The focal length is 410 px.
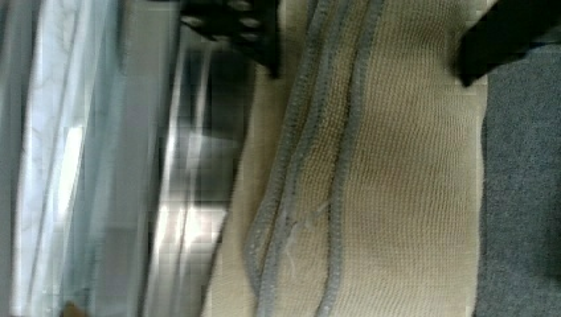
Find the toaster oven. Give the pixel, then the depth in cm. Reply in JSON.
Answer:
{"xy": [192, 172], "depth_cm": 16.8}

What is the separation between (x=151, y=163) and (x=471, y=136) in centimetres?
12.9

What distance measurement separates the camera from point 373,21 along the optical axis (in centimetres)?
14.8

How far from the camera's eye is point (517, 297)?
12.37 inches

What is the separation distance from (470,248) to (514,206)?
0.232 m

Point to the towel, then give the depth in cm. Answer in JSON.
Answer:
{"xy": [390, 178], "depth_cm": 14.8}

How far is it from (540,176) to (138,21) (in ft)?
1.116

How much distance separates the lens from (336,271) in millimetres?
141

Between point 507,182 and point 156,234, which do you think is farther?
point 507,182

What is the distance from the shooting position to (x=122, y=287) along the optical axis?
0.161 metres

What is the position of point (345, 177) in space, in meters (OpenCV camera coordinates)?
(0.021, 0.008, 0.145)

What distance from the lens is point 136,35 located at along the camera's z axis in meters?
0.171

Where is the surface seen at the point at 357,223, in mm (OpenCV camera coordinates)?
(25, 24, 143)

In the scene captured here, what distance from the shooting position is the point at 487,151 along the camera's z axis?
0.402 meters

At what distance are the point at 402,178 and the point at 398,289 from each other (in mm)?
40

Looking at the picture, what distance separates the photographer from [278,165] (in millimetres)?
148

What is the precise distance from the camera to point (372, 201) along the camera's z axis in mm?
146
